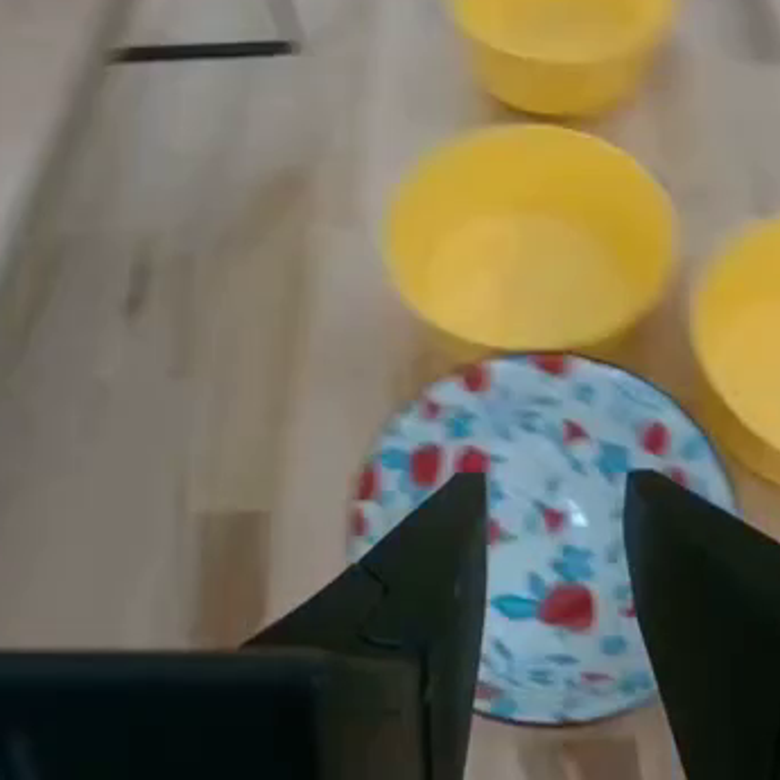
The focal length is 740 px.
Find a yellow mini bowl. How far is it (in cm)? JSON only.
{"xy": [532, 218], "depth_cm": 35.3}
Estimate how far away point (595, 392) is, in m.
0.259
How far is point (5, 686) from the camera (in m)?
0.035
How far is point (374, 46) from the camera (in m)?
0.431
